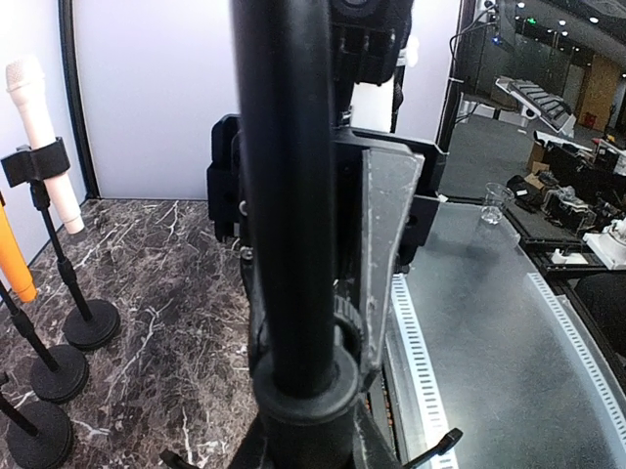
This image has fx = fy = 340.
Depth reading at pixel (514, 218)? Around 88.4 centimeters
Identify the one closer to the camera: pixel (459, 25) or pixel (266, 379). Pixel (266, 379)
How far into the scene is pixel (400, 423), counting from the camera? Around 40.0 centimeters
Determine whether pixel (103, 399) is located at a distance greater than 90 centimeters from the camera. Nope
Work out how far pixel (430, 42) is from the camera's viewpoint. Around 68.6 centimeters
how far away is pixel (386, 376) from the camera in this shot Around 46.4 centimeters
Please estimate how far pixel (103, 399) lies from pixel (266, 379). Around 48.5 centimeters
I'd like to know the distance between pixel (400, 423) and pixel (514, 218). Around 76.7 centimeters
